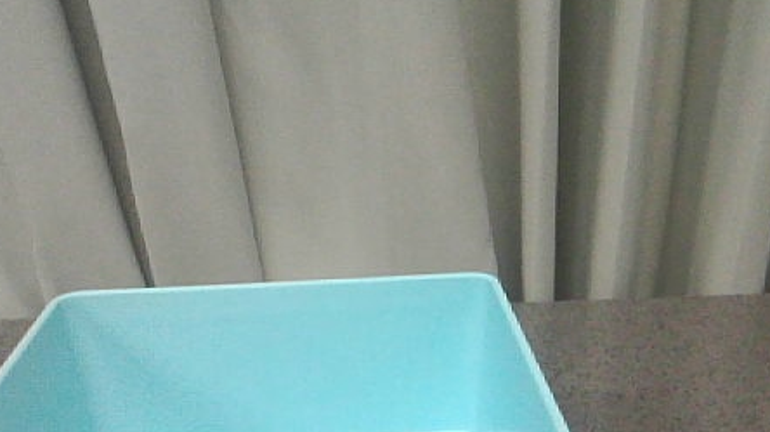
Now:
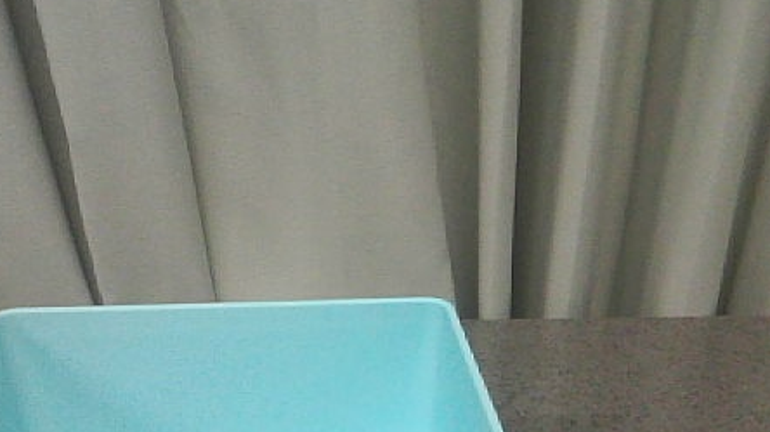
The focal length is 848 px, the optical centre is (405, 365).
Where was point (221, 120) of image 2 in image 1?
[267, 112]
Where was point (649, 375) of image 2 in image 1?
[696, 351]
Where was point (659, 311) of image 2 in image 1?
[706, 289]
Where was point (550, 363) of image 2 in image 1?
[596, 342]
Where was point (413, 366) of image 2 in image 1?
[460, 341]
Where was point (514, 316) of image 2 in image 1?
[558, 297]
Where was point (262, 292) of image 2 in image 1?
[310, 280]
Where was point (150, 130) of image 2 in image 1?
[200, 123]
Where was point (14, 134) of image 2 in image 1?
[72, 131]
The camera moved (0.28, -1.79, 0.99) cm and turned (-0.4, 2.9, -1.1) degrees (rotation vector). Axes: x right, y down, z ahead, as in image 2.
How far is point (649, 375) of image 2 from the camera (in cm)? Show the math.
Same point in image 1: (696, 351)
Lens distortion: small
Corrected for the turn = (696, 351) rotated by (0.4, -2.9, 1.1) degrees = (649, 350)
Disparity in y = 350 - 375 = -25 px
Pixels from centre = 350 - 365 = -15 px
Depth = (focal length * move down - pixels from centre * move ahead) / disparity = (848 * (-1.79) - (-15) * 0.99) / (-25) = (-1517.92 - (-14.85)) / (-25) = -1503.07 / (-25) = 60.1 cm
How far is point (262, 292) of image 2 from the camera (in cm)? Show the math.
Same point in image 1: (310, 280)
Lens distortion: small
Corrected for the turn = (310, 280) rotated by (0.4, -2.9, 1.1) degrees = (268, 271)
Disparity in y = 271 - 292 = -21 px
Pixels from centre = 271 - 365 = -94 px
Depth = (focal length * move down - pixels from centre * move ahead) / disparity = (848 * (-1.79) - (-94) * 0.99) / (-21) = (-1517.92 - (-93.06)) / (-21) = -1424.86 / (-21) = 67.9 cm
